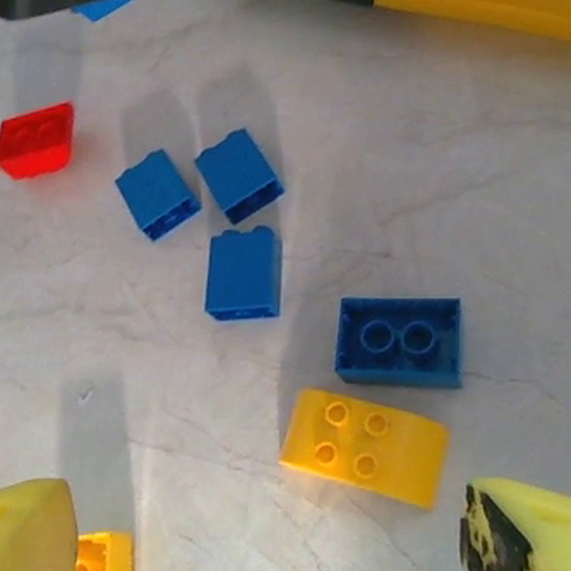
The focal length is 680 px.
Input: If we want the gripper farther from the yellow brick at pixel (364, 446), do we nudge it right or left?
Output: left
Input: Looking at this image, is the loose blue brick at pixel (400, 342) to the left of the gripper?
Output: no
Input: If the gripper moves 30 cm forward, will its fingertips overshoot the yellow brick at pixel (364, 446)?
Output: yes
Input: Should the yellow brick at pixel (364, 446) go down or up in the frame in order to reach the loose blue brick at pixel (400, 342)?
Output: up
